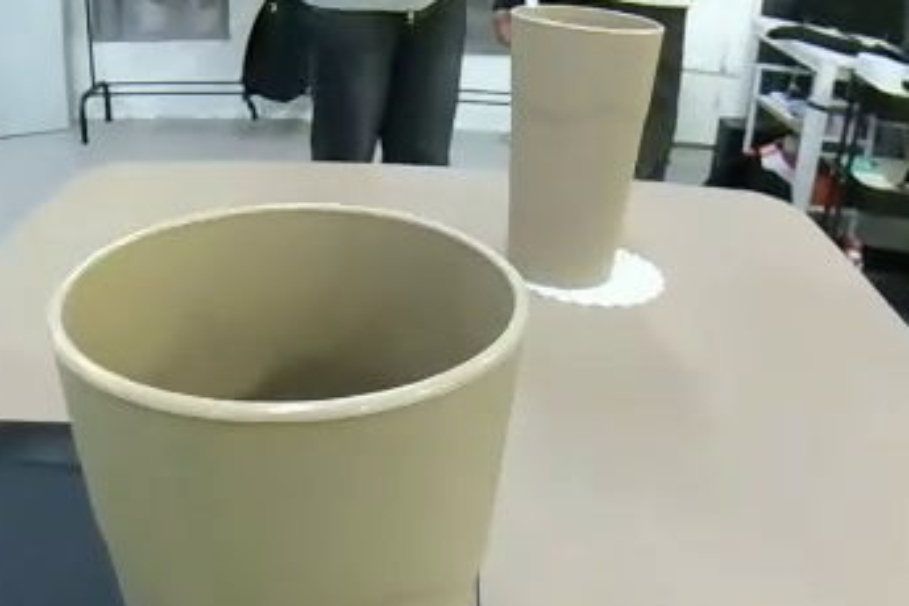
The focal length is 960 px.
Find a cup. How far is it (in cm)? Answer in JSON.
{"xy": [293, 375], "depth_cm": 22.0}
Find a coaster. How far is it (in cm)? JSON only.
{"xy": [638, 280], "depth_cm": 57.8}
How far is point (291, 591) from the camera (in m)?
0.155
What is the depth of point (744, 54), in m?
3.712
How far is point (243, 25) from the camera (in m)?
3.827
